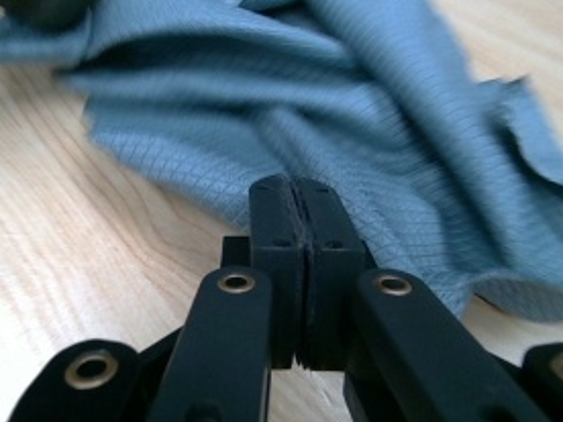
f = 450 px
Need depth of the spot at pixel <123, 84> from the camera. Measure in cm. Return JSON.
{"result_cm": 12.6}
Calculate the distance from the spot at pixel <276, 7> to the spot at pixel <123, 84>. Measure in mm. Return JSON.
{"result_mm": 72}
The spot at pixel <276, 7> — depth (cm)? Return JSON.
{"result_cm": 16.6}
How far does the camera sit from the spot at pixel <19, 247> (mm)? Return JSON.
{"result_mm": 124}
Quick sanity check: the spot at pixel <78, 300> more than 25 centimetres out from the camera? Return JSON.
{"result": false}
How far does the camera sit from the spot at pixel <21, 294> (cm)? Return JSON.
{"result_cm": 11.8}
